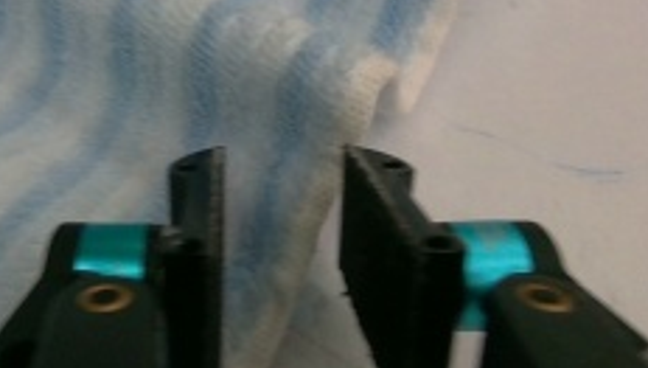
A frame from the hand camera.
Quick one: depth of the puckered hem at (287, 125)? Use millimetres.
about 100 mm
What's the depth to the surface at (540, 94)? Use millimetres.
about 147 mm
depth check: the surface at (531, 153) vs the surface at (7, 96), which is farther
the surface at (531, 153)
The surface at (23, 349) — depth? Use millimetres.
about 60 mm
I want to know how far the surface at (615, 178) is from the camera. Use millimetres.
about 138 mm
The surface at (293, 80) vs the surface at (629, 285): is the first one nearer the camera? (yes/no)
yes
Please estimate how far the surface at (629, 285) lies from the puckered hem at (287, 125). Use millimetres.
about 73 mm
